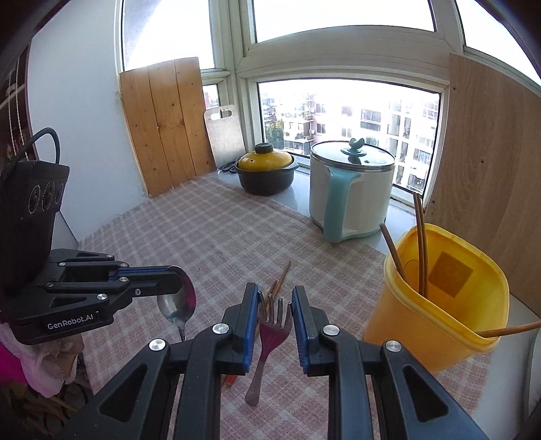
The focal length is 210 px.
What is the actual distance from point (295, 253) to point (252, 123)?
1.996ft

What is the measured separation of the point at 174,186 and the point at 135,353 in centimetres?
57.1

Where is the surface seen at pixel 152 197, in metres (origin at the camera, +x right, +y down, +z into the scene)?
(-0.408, -0.130, 0.614)

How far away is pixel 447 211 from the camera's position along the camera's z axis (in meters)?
0.307

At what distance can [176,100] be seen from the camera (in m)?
0.513

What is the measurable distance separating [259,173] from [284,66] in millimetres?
360

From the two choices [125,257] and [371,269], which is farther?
[125,257]

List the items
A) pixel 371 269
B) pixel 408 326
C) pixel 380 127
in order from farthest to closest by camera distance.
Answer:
1. pixel 380 127
2. pixel 371 269
3. pixel 408 326

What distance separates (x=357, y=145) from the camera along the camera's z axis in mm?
331

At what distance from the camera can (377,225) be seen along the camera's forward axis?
37.2 centimetres

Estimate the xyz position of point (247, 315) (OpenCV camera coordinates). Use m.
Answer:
(-0.012, 0.036, 0.090)

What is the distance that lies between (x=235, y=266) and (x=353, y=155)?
291 mm

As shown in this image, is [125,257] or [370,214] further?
[125,257]

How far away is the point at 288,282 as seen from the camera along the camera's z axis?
0.321 m

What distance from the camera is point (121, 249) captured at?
416mm

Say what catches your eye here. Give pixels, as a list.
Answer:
- fork (271,335)

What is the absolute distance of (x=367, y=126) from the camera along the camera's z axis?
1.572 ft

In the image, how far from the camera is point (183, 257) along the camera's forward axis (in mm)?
382
